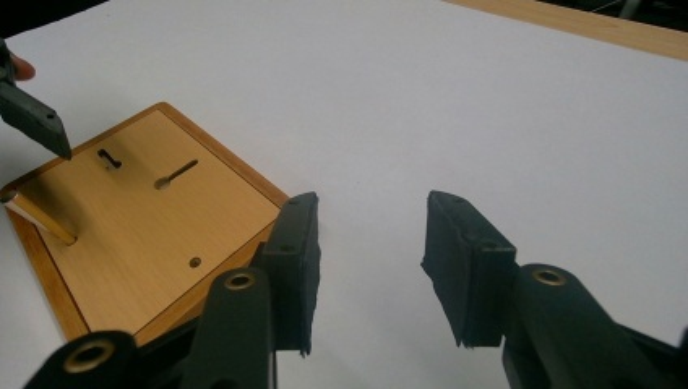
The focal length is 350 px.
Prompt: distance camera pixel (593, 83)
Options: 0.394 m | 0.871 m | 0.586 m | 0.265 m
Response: 0.265 m

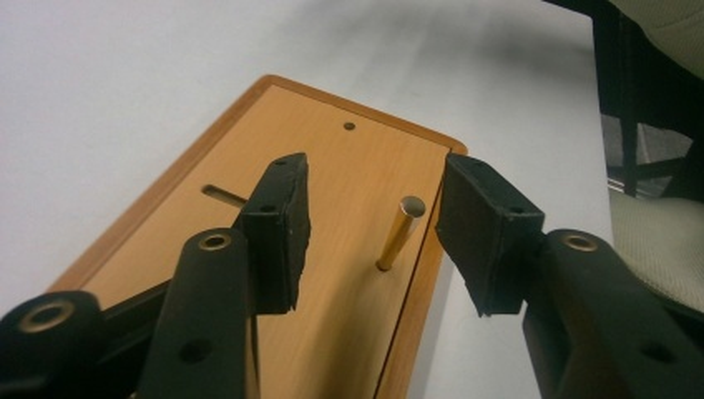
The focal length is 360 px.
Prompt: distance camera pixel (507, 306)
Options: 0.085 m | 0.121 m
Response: 0.085 m

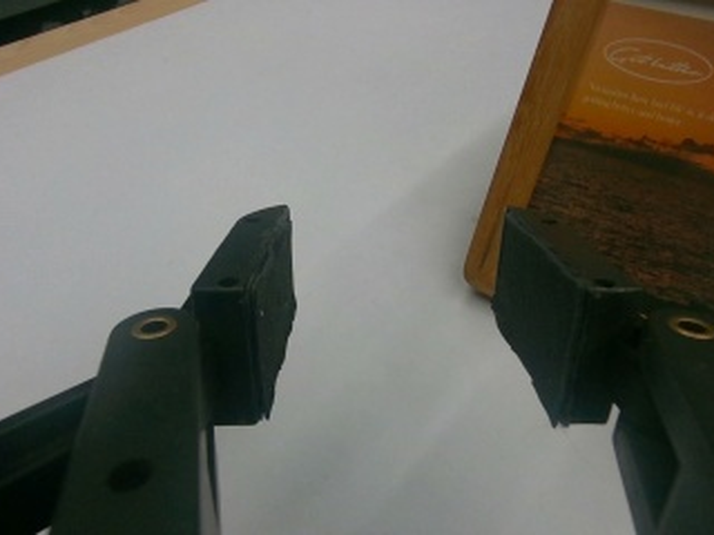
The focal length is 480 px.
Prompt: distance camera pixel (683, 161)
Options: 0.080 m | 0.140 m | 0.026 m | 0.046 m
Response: 0.140 m

